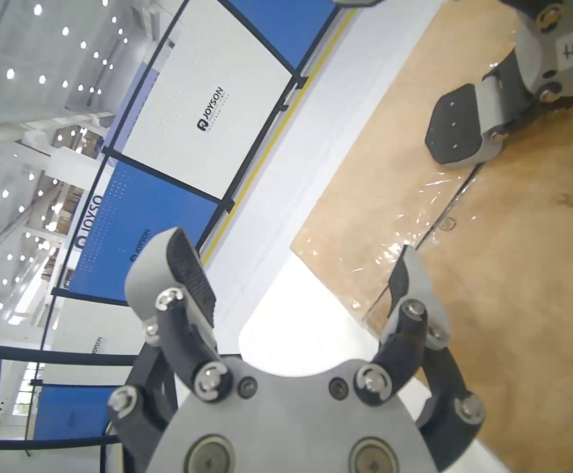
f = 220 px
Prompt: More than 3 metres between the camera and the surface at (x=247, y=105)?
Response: No.

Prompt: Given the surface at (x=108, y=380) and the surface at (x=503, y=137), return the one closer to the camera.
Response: The surface at (x=503, y=137).

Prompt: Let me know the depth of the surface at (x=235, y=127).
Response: 2.11 metres.

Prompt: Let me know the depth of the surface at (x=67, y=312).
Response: 1.82 metres.

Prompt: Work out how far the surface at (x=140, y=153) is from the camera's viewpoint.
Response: 1.83 metres.

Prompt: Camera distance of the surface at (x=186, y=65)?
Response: 1.70 metres.

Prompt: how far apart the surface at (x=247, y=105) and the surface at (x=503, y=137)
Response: 2.34 metres.

